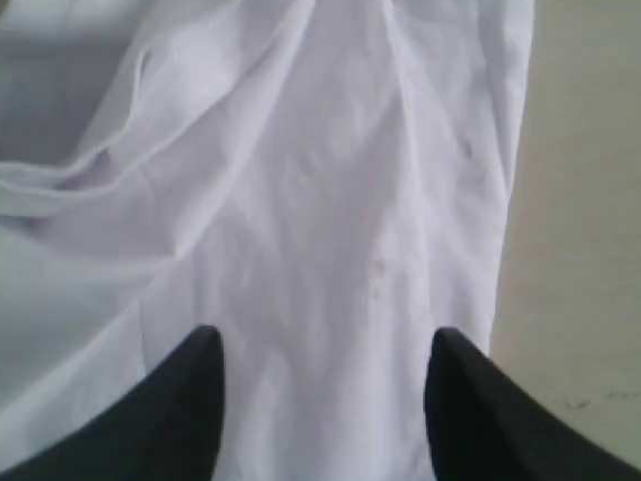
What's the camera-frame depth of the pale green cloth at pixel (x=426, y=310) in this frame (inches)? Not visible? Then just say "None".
None

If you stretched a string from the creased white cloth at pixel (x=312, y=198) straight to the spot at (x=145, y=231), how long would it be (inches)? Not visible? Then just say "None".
The segment joining the creased white cloth at pixel (x=312, y=198) and the spot at (x=145, y=231) has a length of 2.6 in.

